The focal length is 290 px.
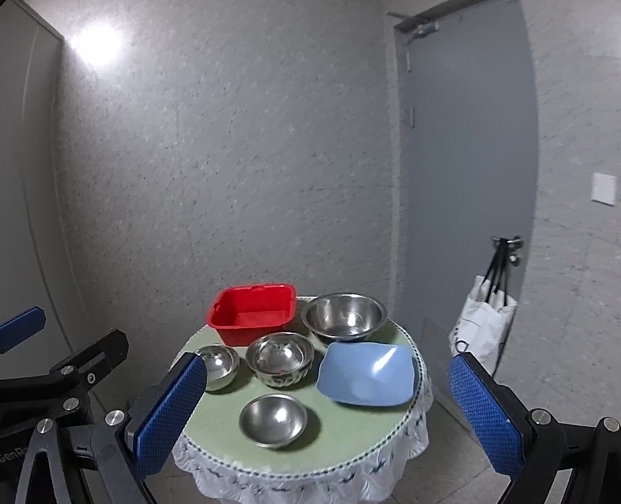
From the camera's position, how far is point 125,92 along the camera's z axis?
103.6 cm

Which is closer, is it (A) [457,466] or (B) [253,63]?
(A) [457,466]

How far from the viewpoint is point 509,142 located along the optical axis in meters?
0.888

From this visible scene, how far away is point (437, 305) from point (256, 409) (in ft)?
4.327

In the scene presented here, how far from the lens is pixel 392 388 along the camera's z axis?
48.5 cm

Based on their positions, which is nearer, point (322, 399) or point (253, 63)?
point (322, 399)

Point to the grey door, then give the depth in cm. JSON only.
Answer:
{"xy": [468, 172], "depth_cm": 115.7}

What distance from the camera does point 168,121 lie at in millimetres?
1164

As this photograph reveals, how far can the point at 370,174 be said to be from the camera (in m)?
1.590

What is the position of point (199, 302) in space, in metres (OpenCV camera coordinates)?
(-0.592, 0.261, 1.451)

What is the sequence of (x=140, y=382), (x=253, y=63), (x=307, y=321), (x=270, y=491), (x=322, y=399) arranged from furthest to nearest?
(x=140, y=382), (x=253, y=63), (x=307, y=321), (x=322, y=399), (x=270, y=491)

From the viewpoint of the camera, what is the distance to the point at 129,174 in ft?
3.817

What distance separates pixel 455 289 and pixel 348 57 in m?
1.379

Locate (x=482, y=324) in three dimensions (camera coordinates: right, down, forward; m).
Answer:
(0.694, 0.285, 1.001)

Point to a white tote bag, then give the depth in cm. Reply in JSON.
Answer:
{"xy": [484, 326], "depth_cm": 99.3}

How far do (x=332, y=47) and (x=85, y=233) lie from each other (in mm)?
1599

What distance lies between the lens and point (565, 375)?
0.656 m

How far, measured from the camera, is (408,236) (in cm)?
169.6

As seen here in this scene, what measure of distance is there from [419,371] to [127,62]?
169.6 centimetres
